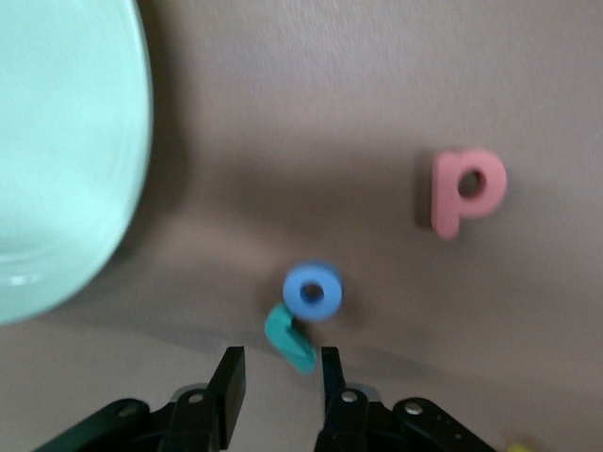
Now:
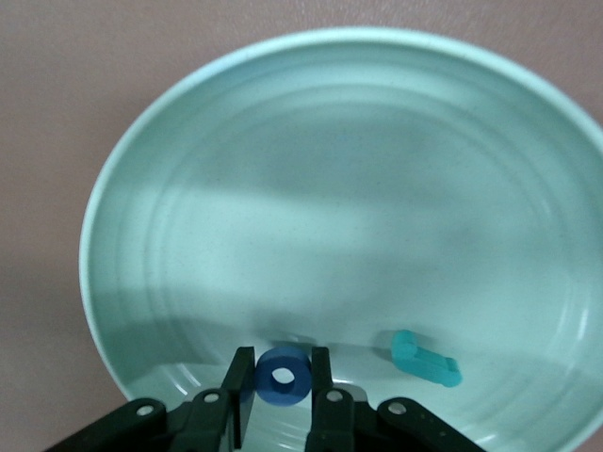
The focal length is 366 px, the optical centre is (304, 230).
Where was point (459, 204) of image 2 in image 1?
out of view
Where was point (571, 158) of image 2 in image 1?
out of view
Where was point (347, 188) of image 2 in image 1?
out of view
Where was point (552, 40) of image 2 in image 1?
out of view
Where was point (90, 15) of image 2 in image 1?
out of view
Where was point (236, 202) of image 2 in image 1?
out of view
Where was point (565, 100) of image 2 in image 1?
out of view
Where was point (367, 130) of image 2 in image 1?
out of view
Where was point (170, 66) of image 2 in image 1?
out of view
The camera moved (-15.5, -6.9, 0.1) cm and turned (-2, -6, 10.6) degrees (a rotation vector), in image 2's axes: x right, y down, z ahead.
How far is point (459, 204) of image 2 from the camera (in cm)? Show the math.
Match in image 1: out of view, so can't triangulate
Depth: about 12.9 cm
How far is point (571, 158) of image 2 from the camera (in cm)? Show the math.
Match in image 1: out of view, so can't triangulate
Depth: about 10.5 cm
